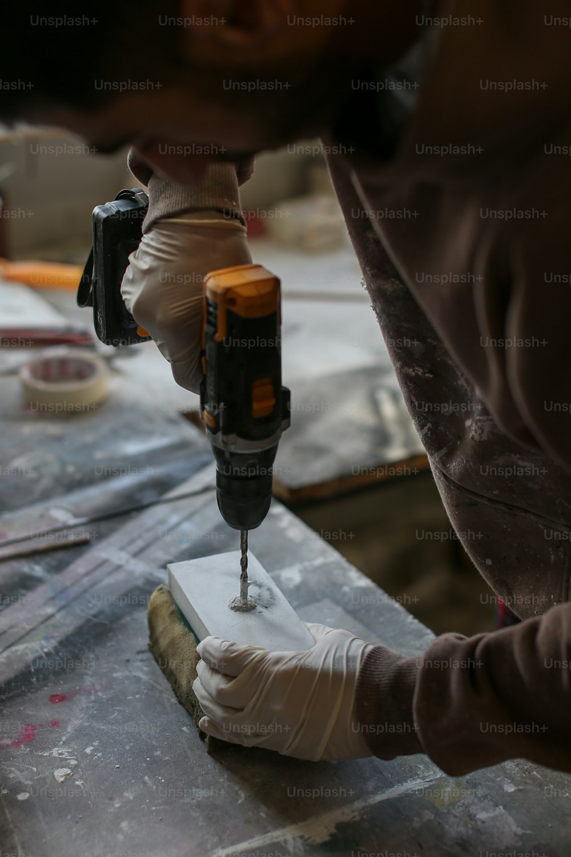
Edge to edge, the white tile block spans 6 cm.
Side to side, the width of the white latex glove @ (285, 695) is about 11 cm.
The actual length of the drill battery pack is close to 11 cm.
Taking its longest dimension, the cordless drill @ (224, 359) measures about 28 cm.
